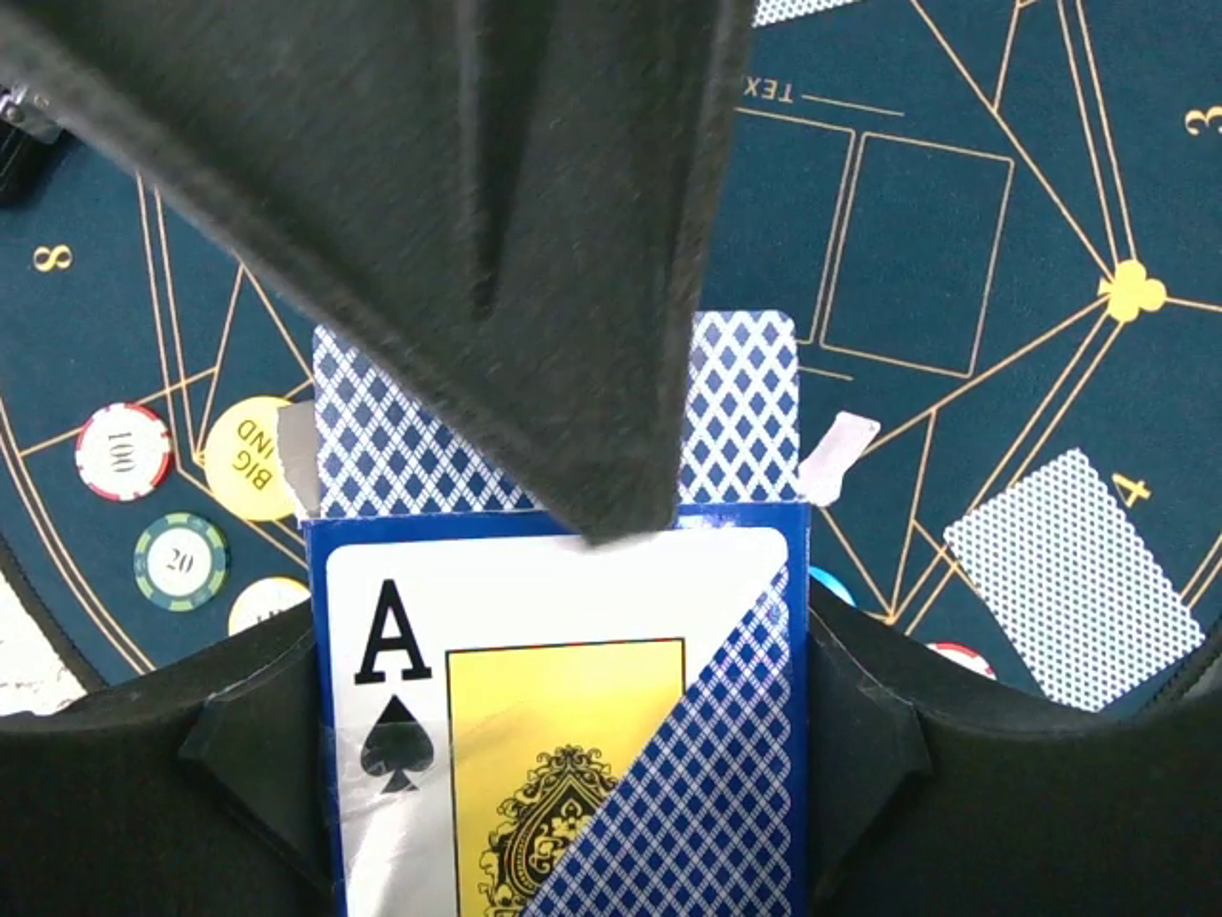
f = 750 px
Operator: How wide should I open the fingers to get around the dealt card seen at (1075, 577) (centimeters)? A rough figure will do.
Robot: 6 centimeters
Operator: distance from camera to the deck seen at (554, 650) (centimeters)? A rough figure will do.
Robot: 10 centimeters
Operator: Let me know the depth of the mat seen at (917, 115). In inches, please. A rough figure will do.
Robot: 12 inches
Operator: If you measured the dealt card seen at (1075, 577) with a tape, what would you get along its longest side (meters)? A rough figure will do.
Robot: 0.09 meters
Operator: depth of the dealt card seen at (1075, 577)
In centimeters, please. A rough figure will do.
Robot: 28 centimeters
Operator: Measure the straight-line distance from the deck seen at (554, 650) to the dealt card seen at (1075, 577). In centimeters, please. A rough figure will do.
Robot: 26 centimeters
